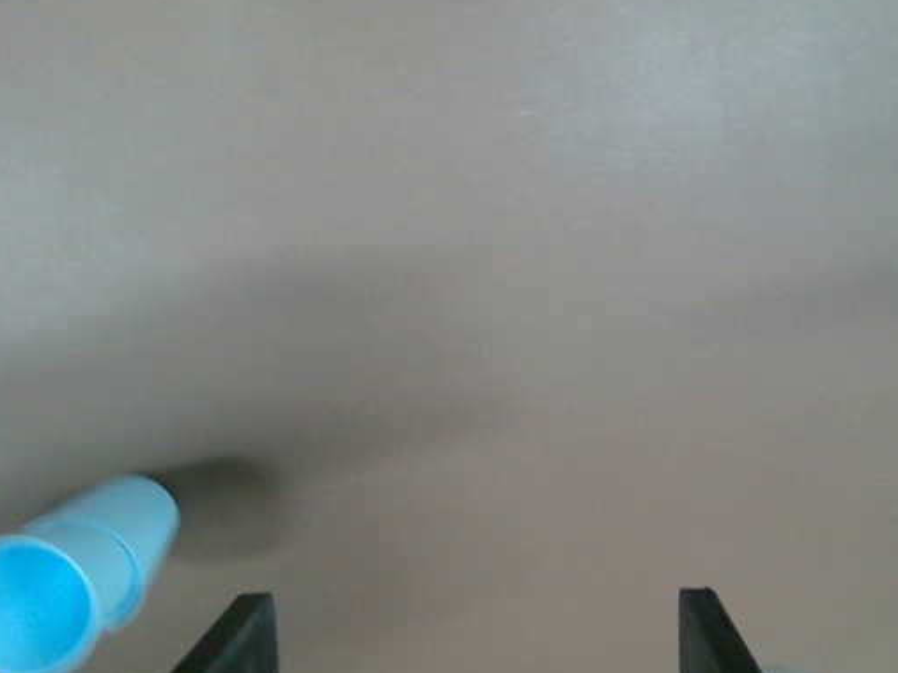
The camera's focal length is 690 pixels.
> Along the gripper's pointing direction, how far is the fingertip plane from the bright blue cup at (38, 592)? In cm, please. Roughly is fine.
21 centimeters.
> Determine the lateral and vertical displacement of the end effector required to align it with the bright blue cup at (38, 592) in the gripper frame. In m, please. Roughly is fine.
Left by 0.26 meters and down by 0.10 meters.
